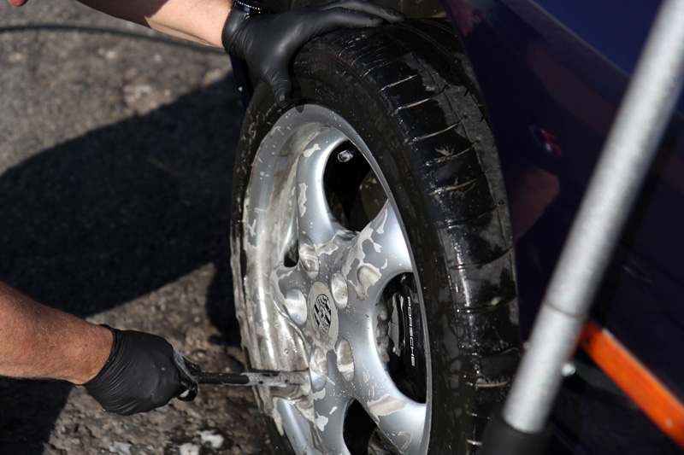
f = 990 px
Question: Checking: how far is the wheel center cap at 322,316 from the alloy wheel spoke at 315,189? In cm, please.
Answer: 14.3 cm

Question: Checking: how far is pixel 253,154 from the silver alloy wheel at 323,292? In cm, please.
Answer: 19.5 cm

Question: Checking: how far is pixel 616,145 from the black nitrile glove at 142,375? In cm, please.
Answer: 63.1 cm

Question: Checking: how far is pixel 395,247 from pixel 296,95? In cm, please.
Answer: 20.4 cm

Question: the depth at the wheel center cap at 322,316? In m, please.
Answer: 1.078 m

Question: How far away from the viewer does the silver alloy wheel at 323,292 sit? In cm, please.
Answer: 107.1 cm

